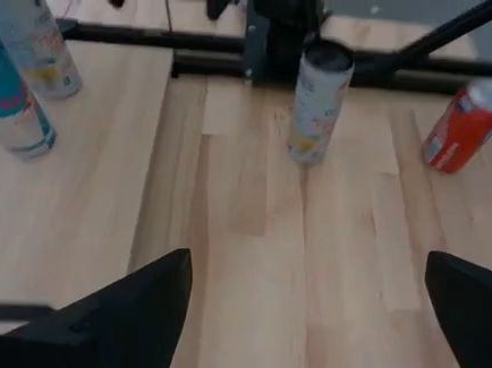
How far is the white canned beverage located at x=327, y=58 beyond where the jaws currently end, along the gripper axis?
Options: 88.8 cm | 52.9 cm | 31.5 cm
31.5 cm
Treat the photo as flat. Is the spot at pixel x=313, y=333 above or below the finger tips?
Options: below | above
below
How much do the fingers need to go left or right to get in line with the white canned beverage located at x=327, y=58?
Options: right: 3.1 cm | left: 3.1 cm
right: 3.1 cm
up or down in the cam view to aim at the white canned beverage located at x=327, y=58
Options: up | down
up
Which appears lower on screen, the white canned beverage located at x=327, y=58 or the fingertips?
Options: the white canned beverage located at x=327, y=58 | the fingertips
the fingertips
